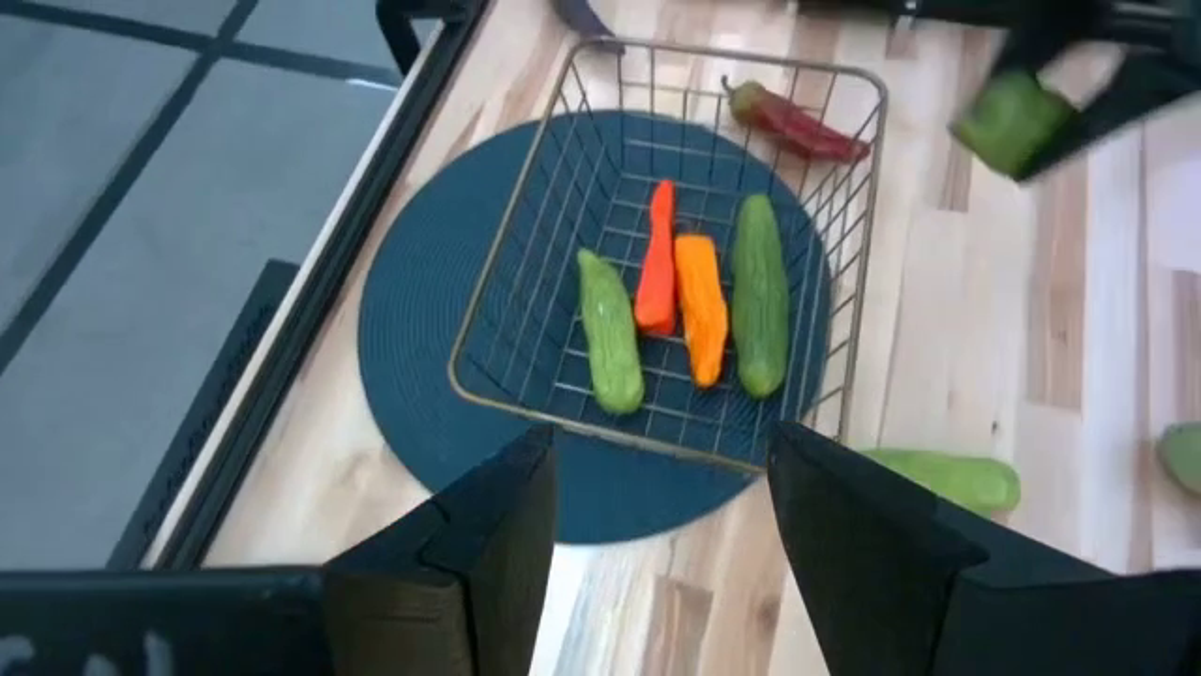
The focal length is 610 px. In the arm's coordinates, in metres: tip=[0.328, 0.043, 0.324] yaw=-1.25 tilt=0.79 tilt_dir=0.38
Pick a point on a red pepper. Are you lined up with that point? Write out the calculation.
Red pepper: pixel (655, 256)
Going straight down, the gripper lands at: (655, 584)
Error right in the image ≈ 0.008 m
Error up in the image ≈ 0.234 m
Image right, in the arm's axes = (cos(yaw), sin(yaw)) = (cos(-1.25), sin(-1.25)) = (0.315, -0.949)
Image up, in the arm's axes = (-sin(yaw), cos(yaw)) = (0.949, 0.315)
Move = error right × image right + error up × image up = 0.008 × (0.315, -0.949) + 0.234 × (0.949, 0.315) = (0.225, 0.066) m
Goal = tip + move = (0.328, 0.043) + (0.225, 0.066) = (0.553, 0.109) m
Length of the move = √(0.225² + 0.066²) = 0.234 m
Lined up (within 0.02 m)? 0.234 ≥ 0.02, so no
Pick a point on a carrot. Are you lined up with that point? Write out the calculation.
Carrot: pixel (700, 307)
Going straight down, the gripper lands at: (655, 584)
Error right in the image ≈ 0.041 m
Error up in the image ≈ 0.190 m
Image right, in the arm's axes = (cos(yaw), sin(yaw)) = (cos(-1.25), sin(-1.25)) = (0.315, -0.949)
Image up, in the arm's axes = (-sin(yaw), cos(yaw)) = (0.949, 0.315)
Move = error right × image right + error up × image up = 0.041 × (0.315, -0.949) + 0.190 × (0.949, 0.315) = (0.193, 0.021) m
Goal = tip + move = (0.328, 0.043) + (0.193, 0.021) = (0.521, 0.064) m
Length of the move = √(0.193² + 0.021²) = 0.194 m
Lined up (within 0.02 m)? 0.194 ≥ 0.02, so no
